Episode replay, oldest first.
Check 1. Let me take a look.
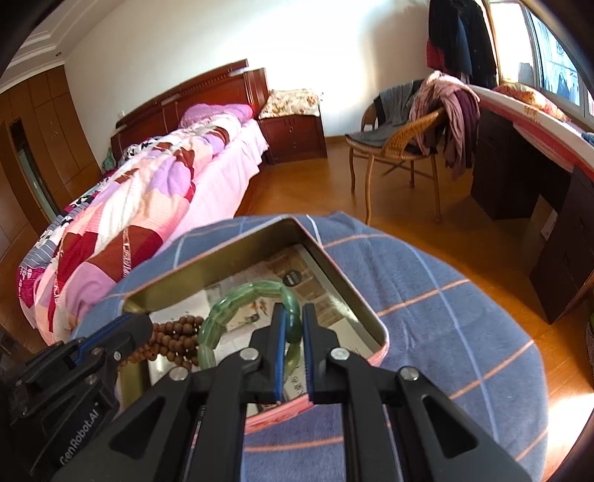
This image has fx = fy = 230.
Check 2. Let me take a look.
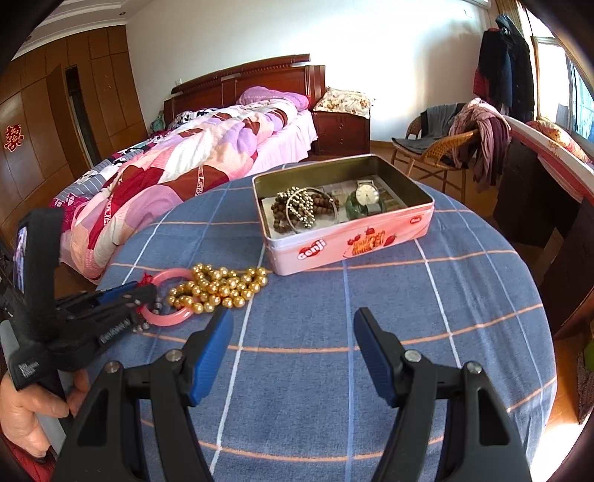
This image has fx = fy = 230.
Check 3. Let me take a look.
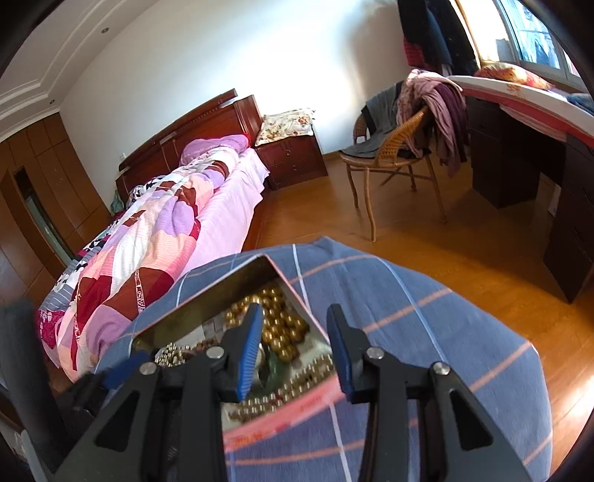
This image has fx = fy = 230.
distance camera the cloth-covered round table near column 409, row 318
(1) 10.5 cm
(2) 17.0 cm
2
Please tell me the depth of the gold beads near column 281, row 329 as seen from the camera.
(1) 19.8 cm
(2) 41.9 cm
1
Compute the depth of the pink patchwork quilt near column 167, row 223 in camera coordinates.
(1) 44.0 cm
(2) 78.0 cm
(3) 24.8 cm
2
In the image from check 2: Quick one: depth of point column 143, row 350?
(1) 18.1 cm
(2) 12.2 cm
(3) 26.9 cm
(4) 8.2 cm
1
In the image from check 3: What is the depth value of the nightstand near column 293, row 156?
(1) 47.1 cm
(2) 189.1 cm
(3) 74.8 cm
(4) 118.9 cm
2
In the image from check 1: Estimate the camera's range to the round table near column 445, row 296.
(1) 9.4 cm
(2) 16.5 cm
2
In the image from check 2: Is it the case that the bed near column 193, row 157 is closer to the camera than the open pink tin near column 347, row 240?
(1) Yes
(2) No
2
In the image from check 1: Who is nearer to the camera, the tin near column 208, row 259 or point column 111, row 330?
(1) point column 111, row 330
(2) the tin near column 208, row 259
1
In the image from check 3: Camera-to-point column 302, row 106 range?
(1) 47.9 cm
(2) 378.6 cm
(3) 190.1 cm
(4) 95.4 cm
3
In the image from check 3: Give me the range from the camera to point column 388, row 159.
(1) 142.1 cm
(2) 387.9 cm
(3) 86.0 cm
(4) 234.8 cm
3
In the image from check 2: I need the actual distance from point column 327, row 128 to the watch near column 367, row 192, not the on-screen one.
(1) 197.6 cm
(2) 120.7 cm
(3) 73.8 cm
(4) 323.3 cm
1
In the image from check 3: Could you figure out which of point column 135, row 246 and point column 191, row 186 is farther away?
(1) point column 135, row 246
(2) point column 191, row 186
2
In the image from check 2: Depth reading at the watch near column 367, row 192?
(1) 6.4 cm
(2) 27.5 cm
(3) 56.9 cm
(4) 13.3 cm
2
